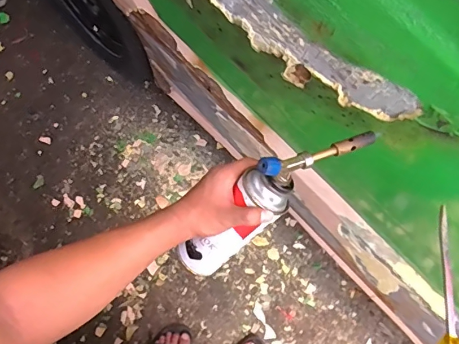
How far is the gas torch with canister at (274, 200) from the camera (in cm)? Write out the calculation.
Opposite edges: (194, 274), (370, 131)
Real size ≈ 26.9 cm
Size in the image = √((370 - 194)² + (274 - 131)²) = 227 px
Focal length ≈ 440 px
Distance = focal length · real size / size in the image = 440 · 26.9 / 227 = 52.1 cm
